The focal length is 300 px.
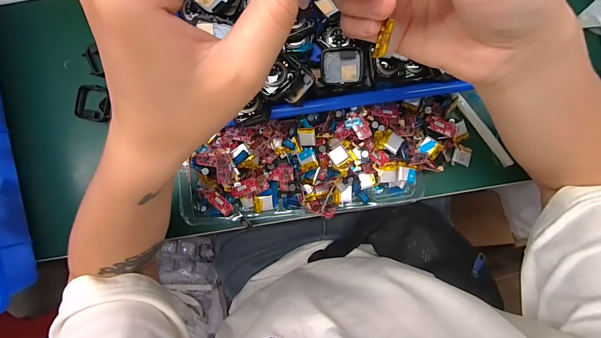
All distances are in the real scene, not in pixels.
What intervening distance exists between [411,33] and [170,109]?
5.43 inches

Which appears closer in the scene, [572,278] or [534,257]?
[572,278]

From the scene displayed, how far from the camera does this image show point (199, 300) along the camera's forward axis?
2.806 feet

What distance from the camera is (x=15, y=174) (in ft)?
1.13

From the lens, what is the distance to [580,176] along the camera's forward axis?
25.2 cm

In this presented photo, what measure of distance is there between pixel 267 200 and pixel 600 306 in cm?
27.2

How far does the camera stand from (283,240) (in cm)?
51.4

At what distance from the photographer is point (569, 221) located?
0.810ft

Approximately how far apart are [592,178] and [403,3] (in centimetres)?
23.0

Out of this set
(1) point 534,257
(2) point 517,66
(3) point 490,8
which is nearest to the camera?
(3) point 490,8

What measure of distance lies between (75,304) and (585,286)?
0.38 metres

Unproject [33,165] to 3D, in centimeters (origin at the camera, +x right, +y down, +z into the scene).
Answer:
(-32.0, -0.4, 36.3)

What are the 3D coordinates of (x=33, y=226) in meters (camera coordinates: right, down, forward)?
(-0.315, 0.068, 0.357)

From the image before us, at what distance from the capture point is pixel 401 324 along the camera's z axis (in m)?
0.26

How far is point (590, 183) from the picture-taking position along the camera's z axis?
0.25 m

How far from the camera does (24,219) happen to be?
1.129 ft

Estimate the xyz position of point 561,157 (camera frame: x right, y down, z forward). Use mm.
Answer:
(211, -9, 242)

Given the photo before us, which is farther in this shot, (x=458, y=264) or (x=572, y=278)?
(x=458, y=264)

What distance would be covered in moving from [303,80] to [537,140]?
8.07 inches

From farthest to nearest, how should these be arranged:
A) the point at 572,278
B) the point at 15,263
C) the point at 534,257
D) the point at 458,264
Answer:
the point at 458,264 → the point at 15,263 → the point at 534,257 → the point at 572,278

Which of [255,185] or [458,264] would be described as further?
[458,264]

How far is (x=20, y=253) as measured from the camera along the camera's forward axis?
0.33 metres

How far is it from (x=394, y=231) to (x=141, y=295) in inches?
12.43
